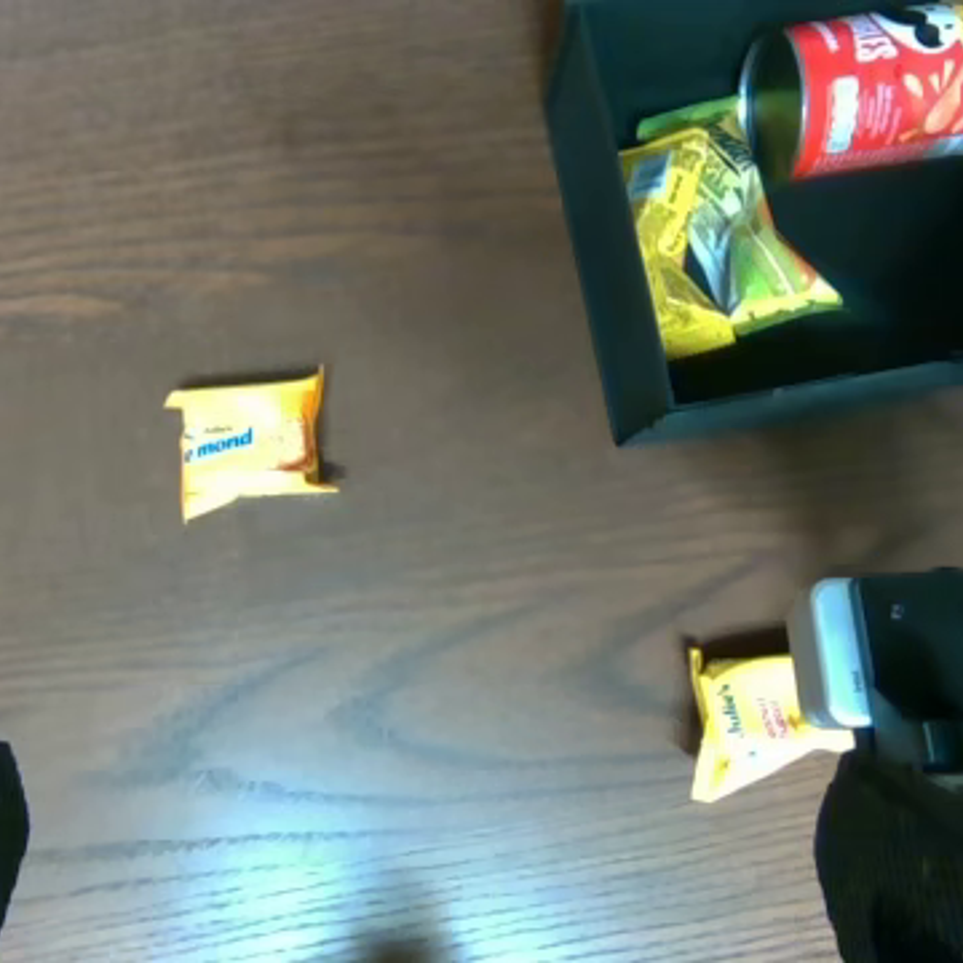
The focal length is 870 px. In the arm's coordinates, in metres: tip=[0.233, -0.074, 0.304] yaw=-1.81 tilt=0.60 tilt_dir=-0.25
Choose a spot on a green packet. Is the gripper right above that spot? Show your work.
Green packet: at (710, 239)
Going straight down, the gripper lands at: (407, 650)
Offset right in the image ≈ 0.138 m
Offset up in the image ≈ 0.189 m
Image right, in the arm's axes = (cos(yaw), sin(yaw)) = (cos(-1.81), sin(-1.81)) = (-0.237, -0.972)
Image up, in the arm's axes = (-sin(yaw), cos(yaw)) = (0.972, -0.237)
Move = offset right * image right + offset up * image up = 0.138 * (-0.237, -0.972) + 0.189 * (0.972, -0.237) = (0.151, -0.179) m
Target = tip + move = (0.233, -0.074) + (0.151, -0.179) = (0.384, -0.253) m
Distance to move = sqrt(0.151^2 + (-0.179)^2) = 0.234 m
Lined up (within 0.02 m)? 0.234 >= 0.02, so no
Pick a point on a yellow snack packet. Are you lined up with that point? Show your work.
Yellow snack packet: at (252, 456)
Going straight down, the gripper lands at: (407, 650)
Offset right in the image ≈ -0.071 m
Offset up in the image ≈ 0.087 m
Image right, in the arm's axes = (cos(yaw), sin(yaw)) = (cos(-1.81), sin(-1.81)) = (-0.237, -0.972)
Image up, in the arm's axes = (-sin(yaw), cos(yaw)) = (0.972, -0.237)
Move = offset right * image right + offset up * image up = -0.071 * (-0.237, -0.972) + 0.087 * (0.972, -0.237) = (0.101, 0.048) m
Target = tip + move = (0.233, -0.074) + (0.101, 0.048) = (0.334, -0.026) m
Distance to move = sqrt(0.101^2 + 0.048^2) = 0.112 m
Lined up (within 0.02 m)? 0.112 >= 0.02, so no
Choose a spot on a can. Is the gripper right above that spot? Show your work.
Can: at (886, 89)
Going straight down, the gripper lands at: (407, 650)
Offset right in the image ≈ 0.201 m
Offset up in the image ≈ 0.238 m
Image right, in the arm's axes = (cos(yaw), sin(yaw)) = (cos(-1.81), sin(-1.81)) = (-0.237, -0.972)
Image up, in the arm's axes = (-sin(yaw), cos(yaw)) = (0.972, -0.237)
Move = offset right * image right + offset up * image up = 0.201 * (-0.237, -0.972) + 0.238 * (0.972, -0.237) = (0.184, -0.252) m
Target = tip + move = (0.233, -0.074) + (0.184, -0.252) = (0.417, -0.326) m
Distance to move = sqrt(0.184^2 + (-0.252)^2) = 0.312 m
Lined up (within 0.02 m)? 0.312 >= 0.02, so no
